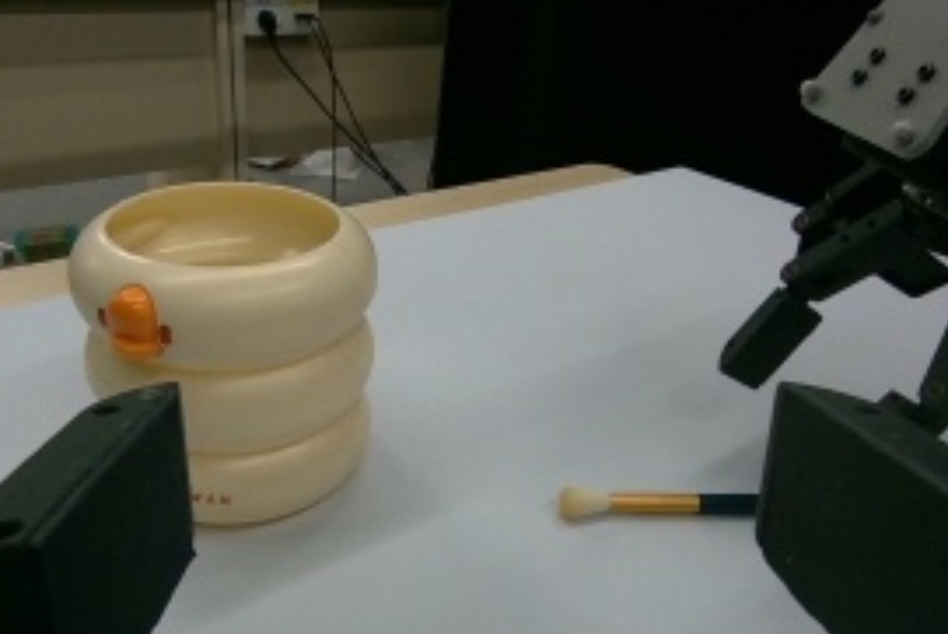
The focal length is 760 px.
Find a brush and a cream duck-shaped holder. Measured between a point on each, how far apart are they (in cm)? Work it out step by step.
Brush: at (652, 506), depth ≈ 28.6 cm
Cream duck-shaped holder: at (225, 355), depth ≈ 22.4 cm
Gap in the image plane ≈ 15.6 cm
Depth gap = 28.6 - 22.4 = 6.2 cm
Distance = √(gap in the image plane² + depth gap²) = √(15.6² + 6.2²) = 16.8 cm
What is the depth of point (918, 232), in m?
0.263
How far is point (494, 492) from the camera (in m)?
0.296
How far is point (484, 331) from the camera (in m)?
0.410
